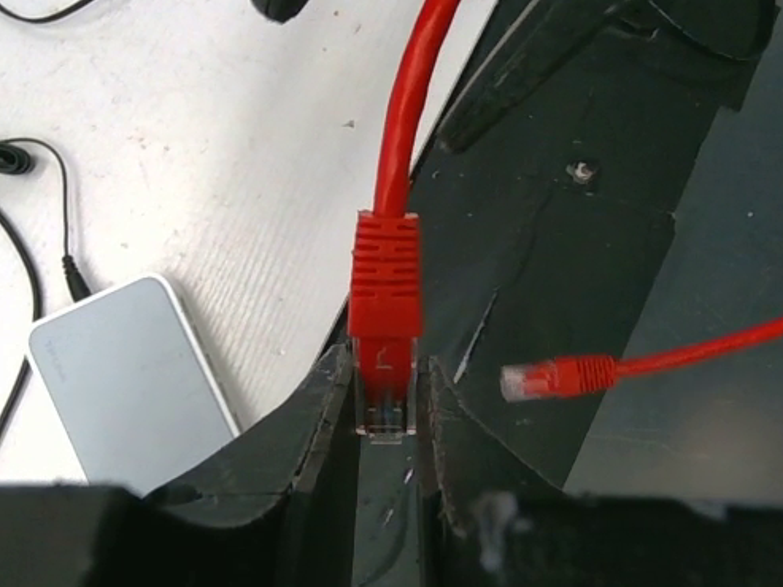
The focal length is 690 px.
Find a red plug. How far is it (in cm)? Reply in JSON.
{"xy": [385, 270], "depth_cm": 12.2}
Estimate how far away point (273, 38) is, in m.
0.344
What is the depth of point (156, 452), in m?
0.302
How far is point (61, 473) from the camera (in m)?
0.318
